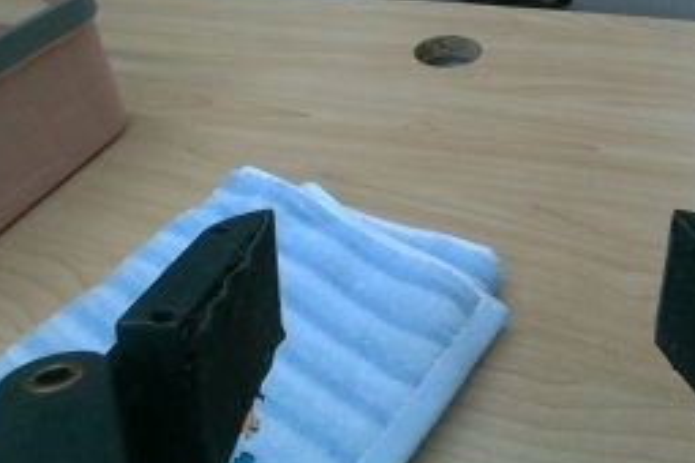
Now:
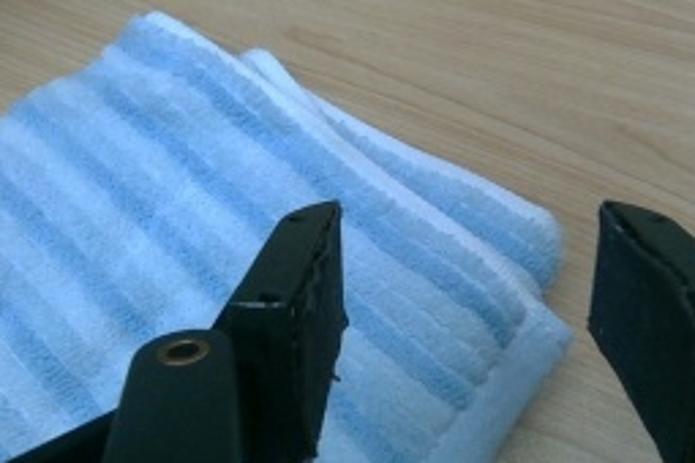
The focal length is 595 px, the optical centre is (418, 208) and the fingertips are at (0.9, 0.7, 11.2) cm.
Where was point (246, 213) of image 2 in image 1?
[312, 268]
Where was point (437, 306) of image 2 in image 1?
[426, 299]
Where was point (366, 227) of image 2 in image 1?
[384, 267]
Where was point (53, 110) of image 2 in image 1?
[191, 224]
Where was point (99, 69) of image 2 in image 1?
[213, 201]
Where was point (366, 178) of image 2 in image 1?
[380, 241]
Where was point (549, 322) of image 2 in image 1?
[494, 304]
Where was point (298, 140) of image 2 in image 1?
[338, 225]
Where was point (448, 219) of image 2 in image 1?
[431, 256]
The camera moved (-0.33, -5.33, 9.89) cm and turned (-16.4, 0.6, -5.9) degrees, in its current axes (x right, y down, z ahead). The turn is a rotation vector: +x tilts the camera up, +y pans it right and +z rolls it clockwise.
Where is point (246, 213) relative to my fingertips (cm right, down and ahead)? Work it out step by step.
Same point in image 1: (312, 268)
Lens distortion: small
With the camera's turn undone = (312, 268) rotated by (16.4, -0.6, 5.9) degrees = (307, 85)
Disparity in y = 85 - 213 = -128 px
Pixels from centre = 85 - 208 = -123 px
Depth = (focal length · move down - pixels from centre · move ahead) / disparity = (595 · (-5.33) - (-123) · 9.89) / (-128) = (-3171.35 - (-1216.47)) / (-128) = -1954.88 / (-128) = 15.3 cm
Right of the camera = (x - centre x) · depth / focal length = (246 - 418) · 15.3 / 595 = -4.4 cm
Down from the camera = (y - centre y) · depth / focal length = (213 - 208) · 15.3 / 595 = 0.1 cm
Offset = (right, down, depth) - fingertips = (-4.4, 0.1, 15.3) - (0.9, 0.7, 11.2) = (-5.3, -0.6, 4.1) cm
Would the fingertips close on that exact spot? no
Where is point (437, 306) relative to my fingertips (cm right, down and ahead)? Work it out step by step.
Same point in image 1: (426, 299)
Lens distortion: small
With the camera's turn undone = (426, 299) rotated by (16.4, -0.6, 5.9) degrees = (419, 128)
Disparity in y = 128 - 306 = -178 px
Pixels from centre = 128 - 208 = -80 px
Depth = (focal length · move down - pixels from centre · move ahead) / disparity = (595 · (-5.33) - (-80) · 9.89) / (-178) = (-3171.35 - (-791.2)) / (-178) = -2380.15 / (-178) = 13.4 cm
Right of the camera = (x - centre x) · depth / focal length = (437 - 418) · 13.4 / 595 = 0.4 cm
Down from the camera = (y - centre y) · depth / focal length = (306 - 208) · 13.4 / 595 = 2.2 cm
Offset = (right, down, depth) - fingertips = (0.4, 2.2, 13.4) - (0.9, 0.7, 11.2) = (-0.5, 1.5, 2.2) cm
Would the fingertips close on that exact spot? no
